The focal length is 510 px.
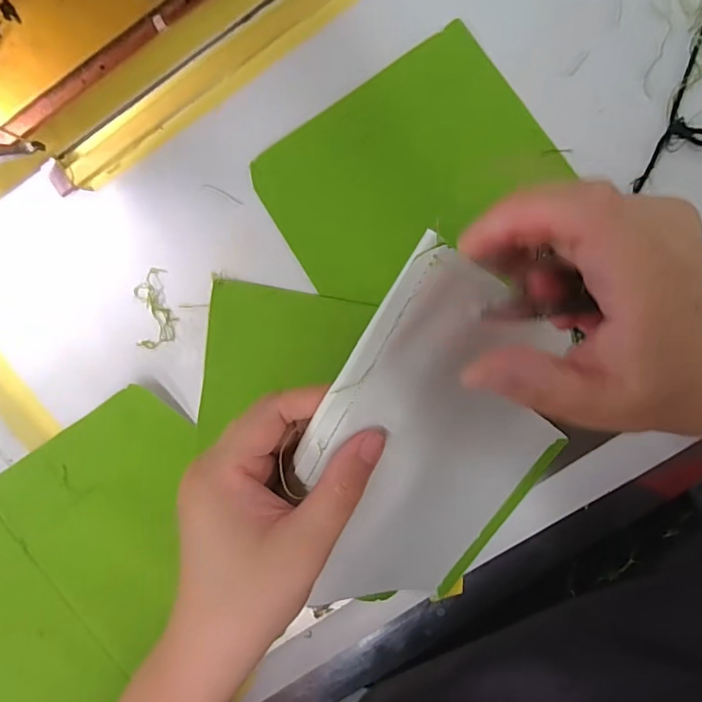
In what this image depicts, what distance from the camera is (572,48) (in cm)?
27.3

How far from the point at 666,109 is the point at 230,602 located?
313 millimetres

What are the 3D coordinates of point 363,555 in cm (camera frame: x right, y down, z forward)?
(0.7, 9.9, 23.6)

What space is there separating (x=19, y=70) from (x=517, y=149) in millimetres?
245

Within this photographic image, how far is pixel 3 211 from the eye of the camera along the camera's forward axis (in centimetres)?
31.5

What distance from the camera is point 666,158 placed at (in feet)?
0.861

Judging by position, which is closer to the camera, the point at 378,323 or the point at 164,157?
the point at 378,323

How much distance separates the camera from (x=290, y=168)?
0.294 m

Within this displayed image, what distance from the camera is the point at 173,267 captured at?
0.306m

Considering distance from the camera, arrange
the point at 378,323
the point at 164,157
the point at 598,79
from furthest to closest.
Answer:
1. the point at 164,157
2. the point at 598,79
3. the point at 378,323

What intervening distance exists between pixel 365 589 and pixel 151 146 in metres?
0.263

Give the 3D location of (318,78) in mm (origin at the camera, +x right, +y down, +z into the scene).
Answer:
(-14, -140, 292)

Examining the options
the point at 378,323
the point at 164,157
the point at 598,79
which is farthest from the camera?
the point at 164,157

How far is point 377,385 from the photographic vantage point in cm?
20.8

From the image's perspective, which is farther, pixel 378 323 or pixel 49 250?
pixel 49 250

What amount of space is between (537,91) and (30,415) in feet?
1.095

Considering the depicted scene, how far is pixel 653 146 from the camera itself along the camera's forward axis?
0.866 ft

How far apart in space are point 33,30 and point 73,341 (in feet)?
0.487

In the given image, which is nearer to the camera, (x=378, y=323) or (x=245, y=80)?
(x=378, y=323)

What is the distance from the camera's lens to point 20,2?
0.282 m

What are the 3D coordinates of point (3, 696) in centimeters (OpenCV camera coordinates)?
(-21.6, 21.9, 32.5)

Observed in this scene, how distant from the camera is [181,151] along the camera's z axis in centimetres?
30.3
